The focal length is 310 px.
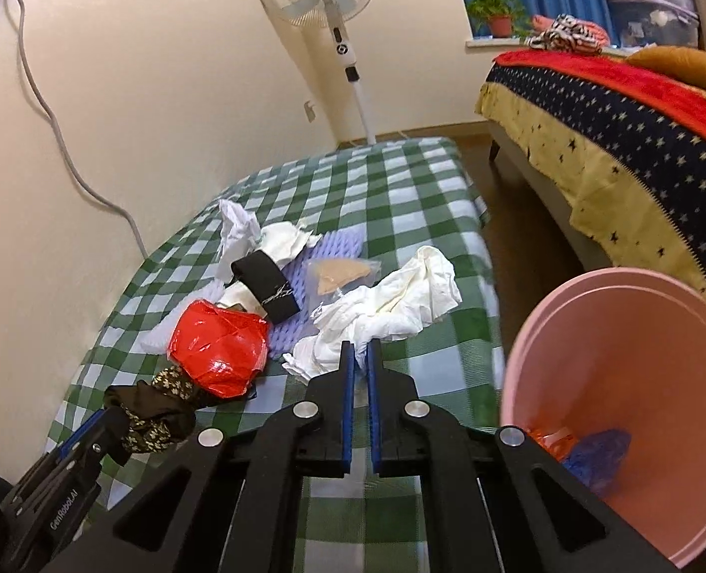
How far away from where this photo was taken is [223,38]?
569 mm

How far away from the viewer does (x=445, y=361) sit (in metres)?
0.176

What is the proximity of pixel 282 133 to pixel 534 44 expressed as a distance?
84.9cm

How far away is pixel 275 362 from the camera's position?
0.731ft

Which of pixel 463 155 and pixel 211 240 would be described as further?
pixel 463 155

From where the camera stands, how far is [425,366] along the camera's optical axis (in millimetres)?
179

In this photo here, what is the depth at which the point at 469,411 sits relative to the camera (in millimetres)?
146

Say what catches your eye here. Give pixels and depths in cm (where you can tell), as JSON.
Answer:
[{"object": "crumpled white tissue", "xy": [389, 309], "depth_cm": 12.8}, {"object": "clear bag", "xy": [342, 276]}, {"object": "bed", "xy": [633, 114]}, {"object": "red plastic bag", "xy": [217, 348], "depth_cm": 19.0}, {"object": "purple mat", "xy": [330, 253]}, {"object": "pink bin", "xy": [659, 398]}]

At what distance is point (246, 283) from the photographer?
0.224 meters

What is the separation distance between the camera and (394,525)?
0.116 meters

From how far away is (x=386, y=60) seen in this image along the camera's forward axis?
1.114 metres

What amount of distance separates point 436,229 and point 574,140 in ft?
1.165

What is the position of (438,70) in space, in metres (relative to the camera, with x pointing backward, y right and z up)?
(-1.122, 0.392, 1.000)

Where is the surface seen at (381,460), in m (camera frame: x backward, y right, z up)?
(-0.066, 0.007, -0.042)

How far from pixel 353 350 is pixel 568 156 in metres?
0.534

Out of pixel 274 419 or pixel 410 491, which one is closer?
pixel 274 419

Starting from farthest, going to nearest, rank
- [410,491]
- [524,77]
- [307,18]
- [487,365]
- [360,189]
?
[307,18] → [524,77] → [360,189] → [487,365] → [410,491]

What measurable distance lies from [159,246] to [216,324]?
0.348 metres
